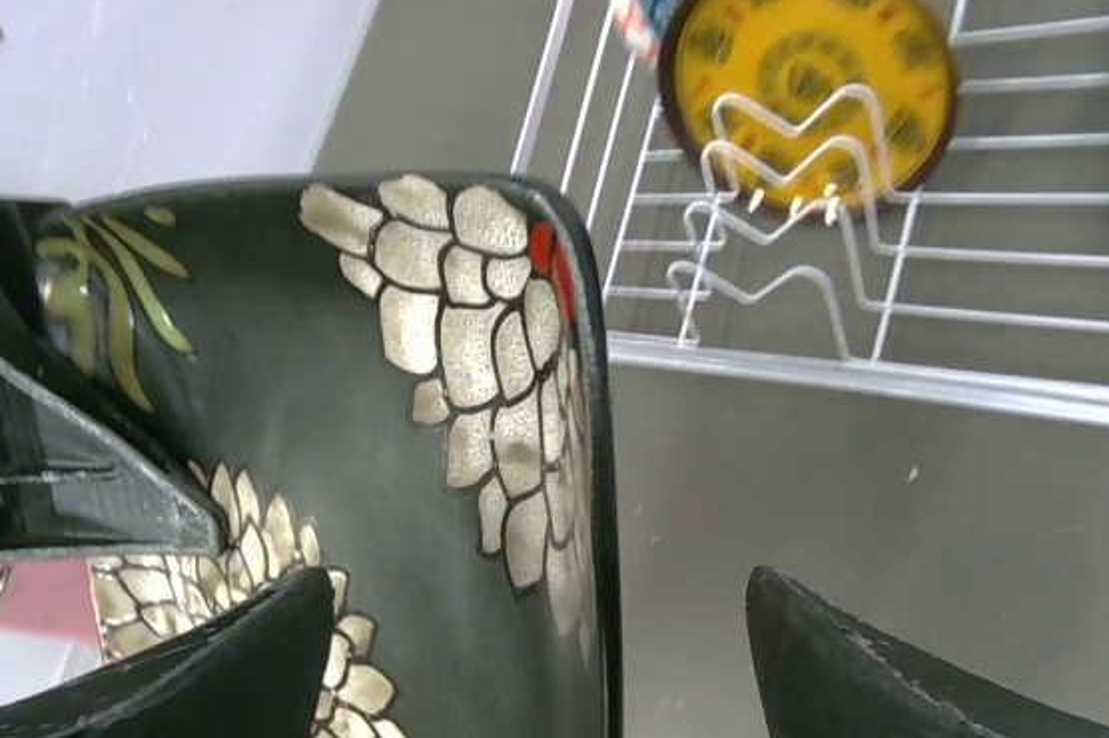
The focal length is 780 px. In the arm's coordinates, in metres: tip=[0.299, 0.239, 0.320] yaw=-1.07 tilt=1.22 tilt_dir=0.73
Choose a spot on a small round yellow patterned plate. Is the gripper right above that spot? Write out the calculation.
Small round yellow patterned plate: pixel (782, 48)
Going straight down, the gripper lands at: (538, 581)
Error right in the image ≈ 0.015 m
Error up in the image ≈ 0.287 m
Image right, in the arm's axes = (cos(yaw), sin(yaw)) = (cos(-1.07), sin(-1.07)) = (0.480, -0.877)
Image up, in the arm's axes = (-sin(yaw), cos(yaw)) = (0.877, 0.480)
Move = error right · image right + error up · image up = 0.015 · (0.480, -0.877) + 0.287 · (0.877, 0.480) = (0.259, 0.125) m
New position = tip + move = (0.299, 0.239) + (0.259, 0.125) = (0.558, 0.364) m
Length of the move = √(0.259² + 0.125²) = 0.288 m
Lined up (within 0.02 m)? 0.288 ≥ 0.02, so no
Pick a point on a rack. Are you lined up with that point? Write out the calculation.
Rack: pixel (994, 290)
Going straight down, the gripper lands at: (538, 581)
Error right in the image ≈ 0.087 m
Error up in the image ≈ 0.174 m
Image right, in the arm's axes = (cos(yaw), sin(yaw)) = (cos(-1.07), sin(-1.07)) = (0.480, -0.877)
Image up, in the arm's axes = (-sin(yaw), cos(yaw)) = (0.877, 0.480)
Move = error right · image right + error up · image up = 0.087 · (0.480, -0.877) + 0.174 · (0.877, 0.480) = (0.194, 0.007) m
New position = tip + move = (0.299, 0.239) + (0.194, 0.007) = (0.493, 0.246) m
Length of the move = √(0.194² + 0.007²) = 0.194 m
Lined up (within 0.02 m)? 0.194 ≥ 0.02, so no
